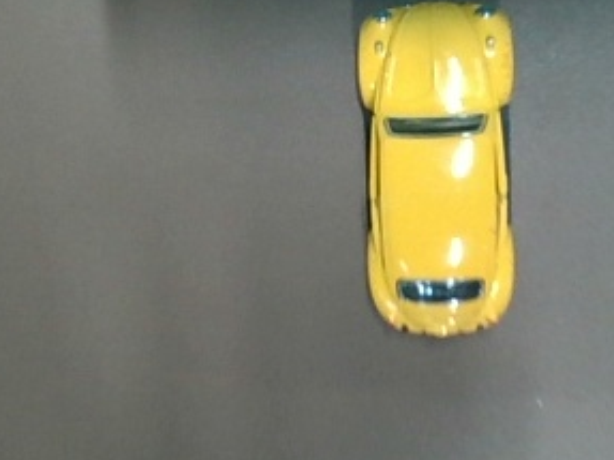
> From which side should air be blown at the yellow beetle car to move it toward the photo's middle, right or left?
right
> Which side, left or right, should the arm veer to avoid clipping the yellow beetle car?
left
